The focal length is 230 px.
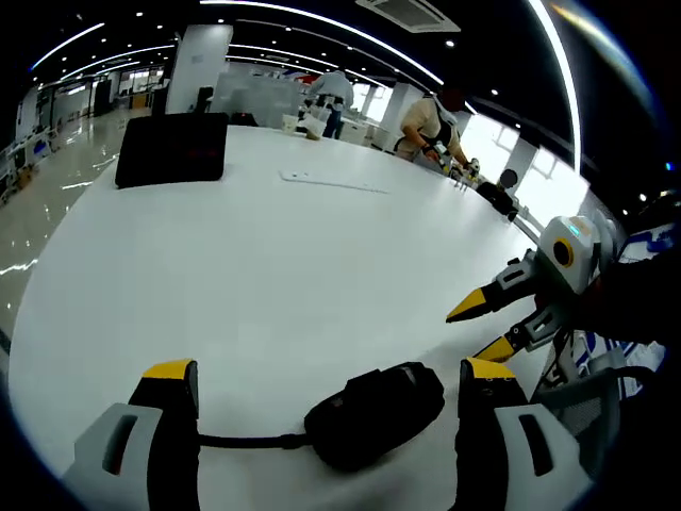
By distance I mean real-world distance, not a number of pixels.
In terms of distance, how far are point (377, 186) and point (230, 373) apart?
1.962ft

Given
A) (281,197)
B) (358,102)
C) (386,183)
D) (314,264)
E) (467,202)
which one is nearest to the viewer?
(314,264)

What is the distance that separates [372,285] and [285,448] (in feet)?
0.727

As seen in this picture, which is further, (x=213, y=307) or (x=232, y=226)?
(x=232, y=226)

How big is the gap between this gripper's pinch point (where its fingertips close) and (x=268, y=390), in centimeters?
8.3

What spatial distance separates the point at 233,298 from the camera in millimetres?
208

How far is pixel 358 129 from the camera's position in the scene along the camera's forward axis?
10.695 ft

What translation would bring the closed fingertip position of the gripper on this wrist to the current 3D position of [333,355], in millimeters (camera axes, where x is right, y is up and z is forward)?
(-6, -34, 87)

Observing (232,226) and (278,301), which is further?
(232,226)

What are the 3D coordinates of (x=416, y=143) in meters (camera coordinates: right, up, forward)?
(0.550, 0.786, 1.319)

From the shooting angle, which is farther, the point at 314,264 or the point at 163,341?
the point at 314,264

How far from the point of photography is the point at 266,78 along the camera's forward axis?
2.668 feet

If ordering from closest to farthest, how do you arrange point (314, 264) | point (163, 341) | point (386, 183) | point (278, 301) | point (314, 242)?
point (163, 341)
point (278, 301)
point (314, 264)
point (314, 242)
point (386, 183)

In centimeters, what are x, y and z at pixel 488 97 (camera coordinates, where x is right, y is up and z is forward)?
(333.4, 351.0, 306.9)

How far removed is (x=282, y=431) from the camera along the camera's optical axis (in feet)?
0.423

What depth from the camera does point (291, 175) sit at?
1.602 ft

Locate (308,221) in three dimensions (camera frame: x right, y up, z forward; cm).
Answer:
(-4.5, 5.9, 35.8)

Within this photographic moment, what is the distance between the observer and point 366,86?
5.192 metres

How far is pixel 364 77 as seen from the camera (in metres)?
4.970

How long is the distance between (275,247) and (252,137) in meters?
0.614

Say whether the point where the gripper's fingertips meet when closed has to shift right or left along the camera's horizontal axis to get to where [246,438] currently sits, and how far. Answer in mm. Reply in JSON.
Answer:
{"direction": "left", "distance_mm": 68}

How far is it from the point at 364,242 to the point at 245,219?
0.630 feet

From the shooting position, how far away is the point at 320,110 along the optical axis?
2.594 ft

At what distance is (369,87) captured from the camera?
5187 mm

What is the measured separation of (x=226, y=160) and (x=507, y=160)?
216.91 inches

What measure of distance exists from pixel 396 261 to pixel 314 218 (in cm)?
15.3

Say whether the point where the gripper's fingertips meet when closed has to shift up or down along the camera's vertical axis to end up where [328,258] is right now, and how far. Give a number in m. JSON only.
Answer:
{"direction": "up", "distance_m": 0.059}
